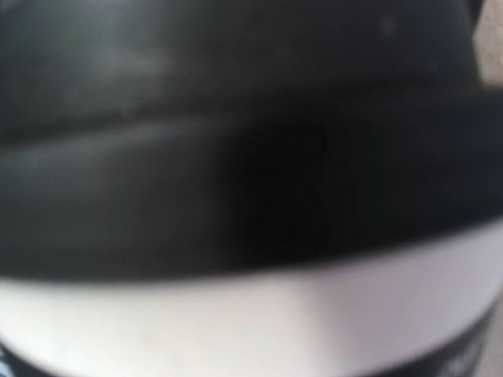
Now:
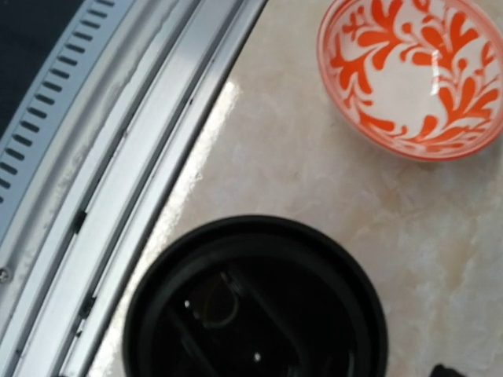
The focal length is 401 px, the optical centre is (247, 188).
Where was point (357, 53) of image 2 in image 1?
out of view
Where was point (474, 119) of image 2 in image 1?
out of view
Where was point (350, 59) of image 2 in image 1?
out of view
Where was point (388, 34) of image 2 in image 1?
out of view
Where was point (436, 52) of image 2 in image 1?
out of view
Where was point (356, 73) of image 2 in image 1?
out of view
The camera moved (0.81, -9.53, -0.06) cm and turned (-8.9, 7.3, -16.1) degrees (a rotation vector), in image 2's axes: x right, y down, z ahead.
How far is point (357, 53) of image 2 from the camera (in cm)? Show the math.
In image 1: out of view, so can't triangulate
Depth by eye: about 24.0 cm
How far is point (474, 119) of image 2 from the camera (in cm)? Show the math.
In image 1: out of view, so can't triangulate
Depth by eye: about 21.1 cm
